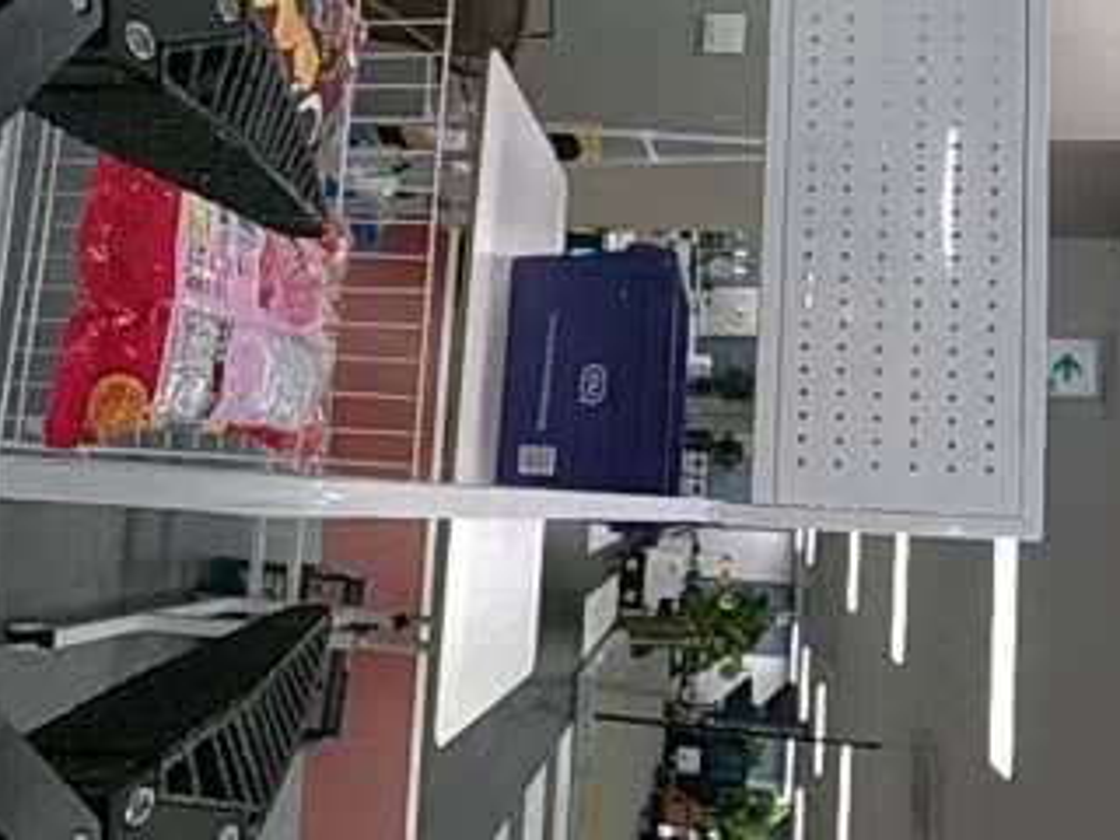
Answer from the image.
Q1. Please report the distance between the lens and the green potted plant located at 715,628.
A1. 905.5 centimeters

